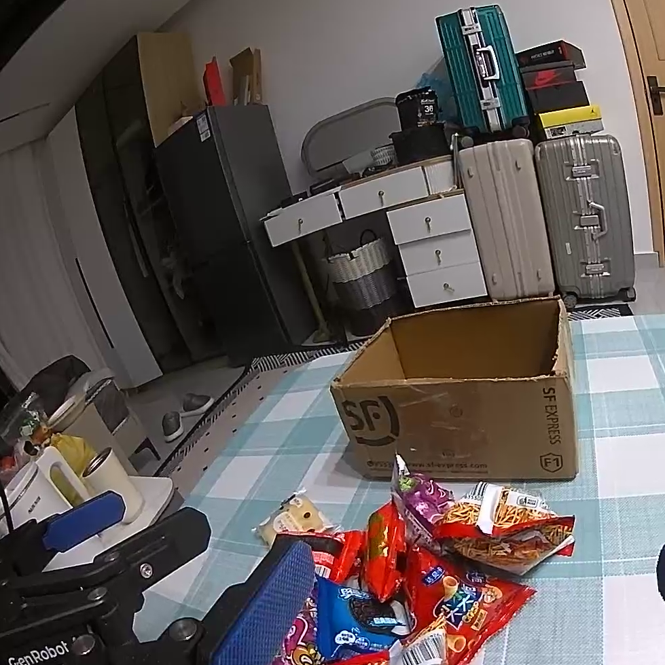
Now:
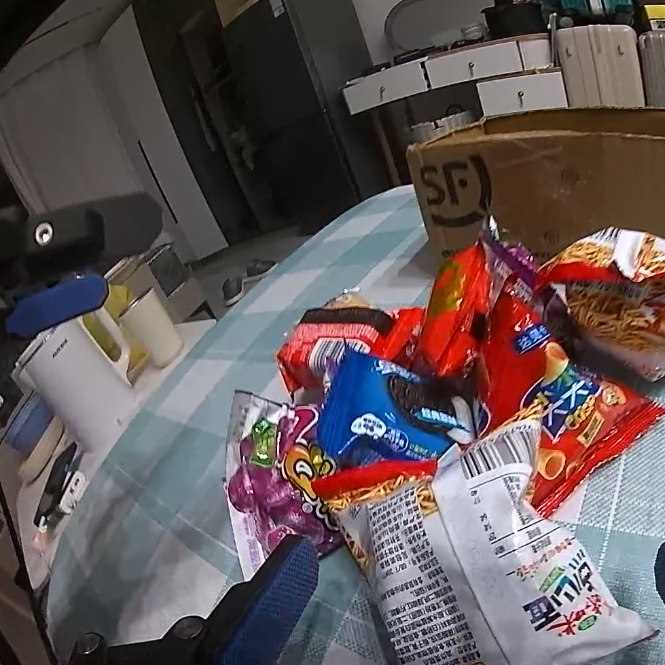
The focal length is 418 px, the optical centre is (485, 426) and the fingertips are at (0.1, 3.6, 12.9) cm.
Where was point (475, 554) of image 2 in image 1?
out of view
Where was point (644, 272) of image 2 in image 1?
[499, 524]
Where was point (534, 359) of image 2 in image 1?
[436, 589]
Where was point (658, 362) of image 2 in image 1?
[520, 568]
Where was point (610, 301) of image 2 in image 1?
[481, 541]
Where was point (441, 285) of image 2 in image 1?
[372, 534]
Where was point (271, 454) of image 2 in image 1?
[278, 646]
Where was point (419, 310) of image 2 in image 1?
[358, 533]
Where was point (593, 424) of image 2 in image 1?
[480, 617]
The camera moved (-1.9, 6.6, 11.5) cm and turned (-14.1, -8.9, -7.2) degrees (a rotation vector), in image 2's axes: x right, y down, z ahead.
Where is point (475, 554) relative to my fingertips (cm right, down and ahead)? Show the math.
Match in image 1: out of view, so can't triangulate
Depth by eye ≈ 11.9 cm
Right of the camera ≈ -0.3 cm
Down from the camera ≈ 3.8 cm
From the fingertips = (right, down, depth) − fingertips = (-0.3, 3.8, 11.9) − (0.1, 3.6, 12.9) = (-0.4, 0.2, -1.0) cm
Would the fingertips close on that exact spot? yes
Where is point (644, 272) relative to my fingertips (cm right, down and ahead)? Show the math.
Match in image 1: (499, 524)
Lens distortion: too large to triangulate
Depth by eye ≈ 15.9 cm
Right of the camera ≈ 6.8 cm
Down from the camera ≈ -6.5 cm
From the fingertips = (right, down, depth) − fingertips = (6.8, -6.5, 15.9) − (0.1, 3.6, 12.9) = (6.7, -10.1, 3.0) cm
Would the fingertips close on that exact spot? no
